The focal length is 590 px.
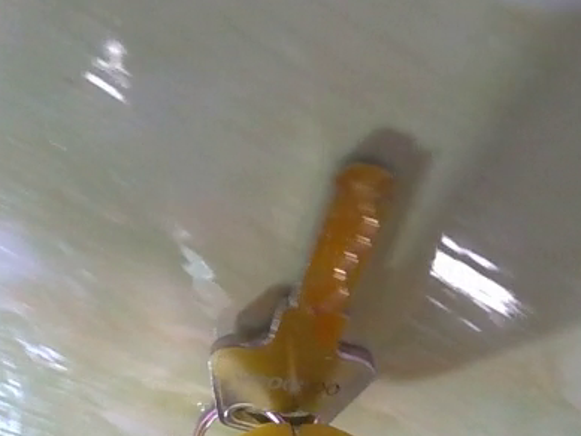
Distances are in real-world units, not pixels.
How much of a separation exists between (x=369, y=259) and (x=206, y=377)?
0.116 feet

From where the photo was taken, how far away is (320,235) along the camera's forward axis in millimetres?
71

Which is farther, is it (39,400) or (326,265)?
(39,400)

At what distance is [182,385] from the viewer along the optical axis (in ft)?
0.31

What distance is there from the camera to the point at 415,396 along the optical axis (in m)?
0.09

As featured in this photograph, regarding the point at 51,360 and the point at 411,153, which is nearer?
the point at 411,153

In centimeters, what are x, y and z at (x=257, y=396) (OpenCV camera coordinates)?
(-0.5, 2.7, 8.8)

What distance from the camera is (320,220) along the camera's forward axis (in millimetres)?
71

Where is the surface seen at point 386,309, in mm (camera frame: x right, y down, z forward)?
(13, 13, 80)

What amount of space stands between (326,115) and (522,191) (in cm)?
2.4

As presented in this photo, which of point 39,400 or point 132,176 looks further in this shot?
point 39,400

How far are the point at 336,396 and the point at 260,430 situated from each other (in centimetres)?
1.3

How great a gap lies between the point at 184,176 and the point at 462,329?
4.4 cm

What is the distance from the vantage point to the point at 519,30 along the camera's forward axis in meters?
0.06

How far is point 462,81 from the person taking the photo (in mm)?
59

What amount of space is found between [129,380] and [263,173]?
0.05 metres

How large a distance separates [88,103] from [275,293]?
0.03 metres

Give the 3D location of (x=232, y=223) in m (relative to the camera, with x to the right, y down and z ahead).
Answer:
(-0.007, 0.001, 0.072)

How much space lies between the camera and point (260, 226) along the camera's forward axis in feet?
0.23

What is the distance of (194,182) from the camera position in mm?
68

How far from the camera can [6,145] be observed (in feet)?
0.22
